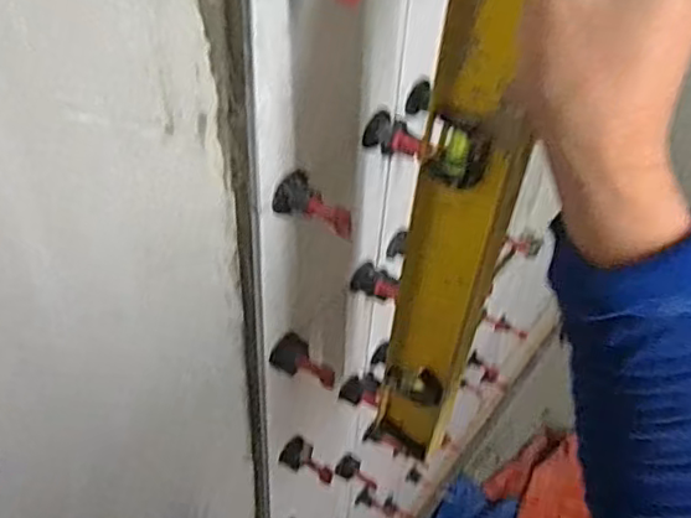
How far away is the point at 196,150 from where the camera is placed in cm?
40.2

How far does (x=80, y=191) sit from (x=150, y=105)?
0.055m

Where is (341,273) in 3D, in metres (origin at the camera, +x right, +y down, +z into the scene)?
(-0.003, 0.012, 0.596)

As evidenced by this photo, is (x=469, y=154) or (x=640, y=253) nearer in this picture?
(x=640, y=253)

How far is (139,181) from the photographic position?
1.234 feet

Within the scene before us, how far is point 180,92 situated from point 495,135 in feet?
0.533

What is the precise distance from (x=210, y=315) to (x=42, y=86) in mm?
220

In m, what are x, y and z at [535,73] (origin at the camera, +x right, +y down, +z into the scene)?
(0.071, -0.070, 0.273)

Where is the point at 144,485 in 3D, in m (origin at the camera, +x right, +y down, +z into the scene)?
(-0.147, 0.166, 0.527)

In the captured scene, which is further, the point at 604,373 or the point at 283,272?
the point at 283,272

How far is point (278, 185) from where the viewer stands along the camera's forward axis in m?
0.446

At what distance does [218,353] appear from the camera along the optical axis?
52.9 centimetres

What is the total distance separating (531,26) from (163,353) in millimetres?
312

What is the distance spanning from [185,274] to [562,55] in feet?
0.889

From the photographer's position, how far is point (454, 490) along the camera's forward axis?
167.1 cm

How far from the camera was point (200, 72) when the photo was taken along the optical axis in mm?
377

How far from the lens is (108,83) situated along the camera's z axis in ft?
1.089

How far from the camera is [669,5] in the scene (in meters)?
0.251

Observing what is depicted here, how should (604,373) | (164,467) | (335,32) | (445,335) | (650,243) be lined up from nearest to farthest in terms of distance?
(650,243)
(604,373)
(335,32)
(445,335)
(164,467)

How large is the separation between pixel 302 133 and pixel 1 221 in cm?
19.1

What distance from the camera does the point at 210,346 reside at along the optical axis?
1.685ft

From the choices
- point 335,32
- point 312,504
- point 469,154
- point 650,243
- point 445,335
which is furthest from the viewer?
point 312,504

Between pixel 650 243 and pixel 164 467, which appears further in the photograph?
pixel 164 467
